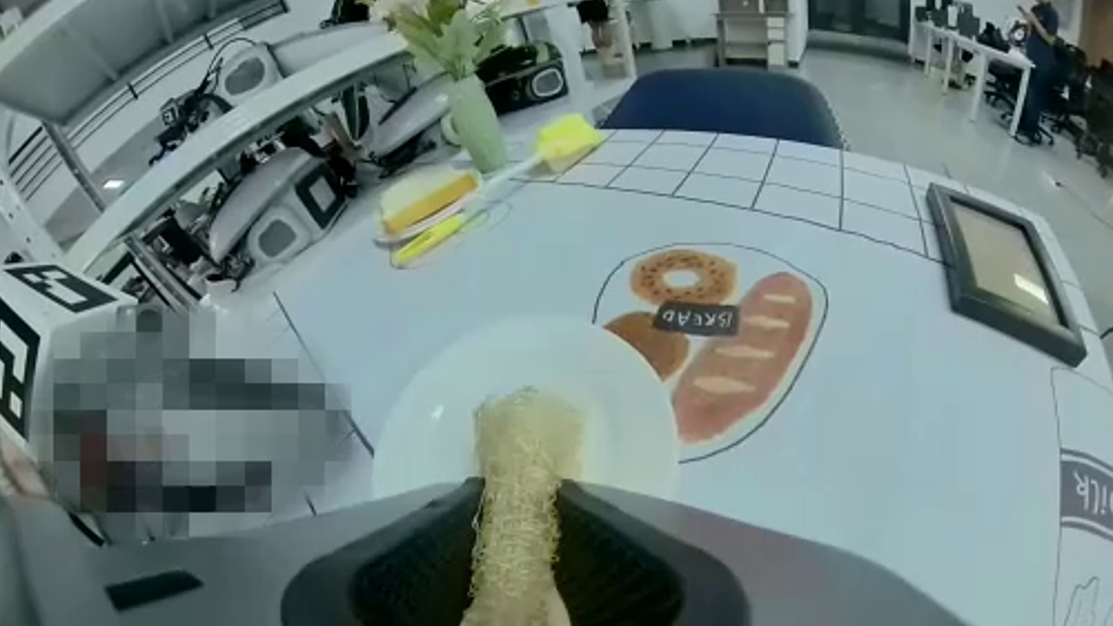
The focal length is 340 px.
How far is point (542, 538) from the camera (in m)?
0.092
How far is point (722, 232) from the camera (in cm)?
22.1
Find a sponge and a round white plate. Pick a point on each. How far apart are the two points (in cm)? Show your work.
Sponge: pixel (426, 190), depth ≈ 35.7 cm
Round white plate: pixel (568, 359), depth ≈ 18.2 cm
Offset in the image plane ≈ 21.2 cm
Depth offset = 35.7 - 18.2 = 17.5 cm
Straight-line distance = sqrt(offset in the image plane^2 + depth offset^2) = sqrt(21.2^2 + 17.5^2) = 27.5 cm
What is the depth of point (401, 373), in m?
0.225
